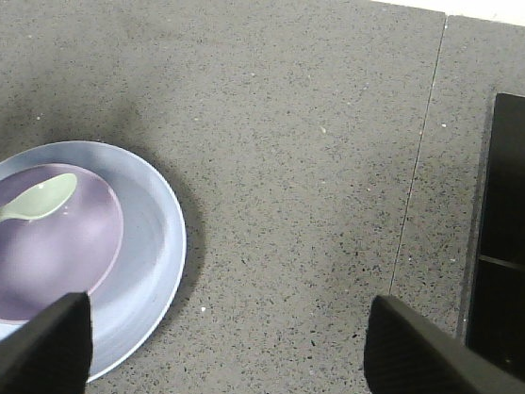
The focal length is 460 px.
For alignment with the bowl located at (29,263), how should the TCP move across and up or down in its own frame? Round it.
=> In gripper coordinates, pointing the fingers straight at the bowl located at (29,263) calls for a shift of 17 centimeters to the left and 12 centimeters down.
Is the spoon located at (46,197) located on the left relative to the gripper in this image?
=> Yep.
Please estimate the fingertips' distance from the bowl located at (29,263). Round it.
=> It measures 34 centimeters.
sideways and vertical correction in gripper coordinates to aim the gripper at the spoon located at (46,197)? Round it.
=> The gripper should go 14 centimeters to the left and 5 centimeters down.
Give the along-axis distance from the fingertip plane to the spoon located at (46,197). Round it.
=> 24 centimeters along the approach axis.
